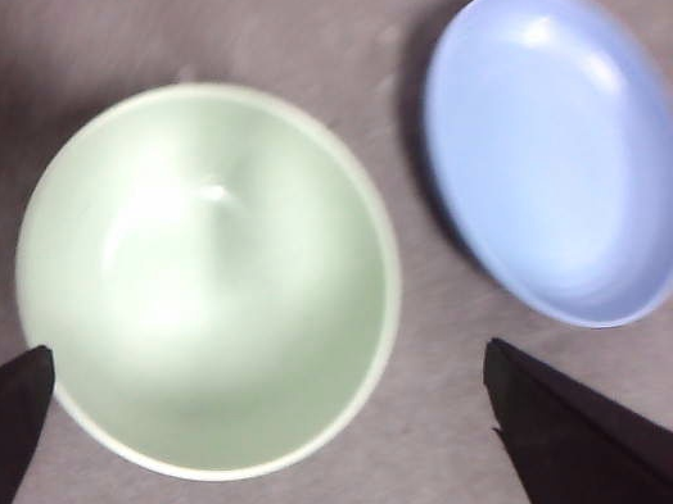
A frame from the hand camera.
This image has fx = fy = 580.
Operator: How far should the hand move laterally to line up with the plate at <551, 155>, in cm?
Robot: Probably 16.4cm to the right.
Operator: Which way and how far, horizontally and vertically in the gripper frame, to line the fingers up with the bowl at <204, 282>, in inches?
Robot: You'd move 1.2in to the left and 1.7in down.
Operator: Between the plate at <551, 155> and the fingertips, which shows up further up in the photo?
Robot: The plate at <551, 155> is further up in the photo.
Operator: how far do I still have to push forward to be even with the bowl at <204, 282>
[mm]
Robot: 122mm or so.
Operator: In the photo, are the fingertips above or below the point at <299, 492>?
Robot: The fingertips appear above the point at <299, 492> in the photo.
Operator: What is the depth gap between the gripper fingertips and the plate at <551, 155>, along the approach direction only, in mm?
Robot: Still 231mm.
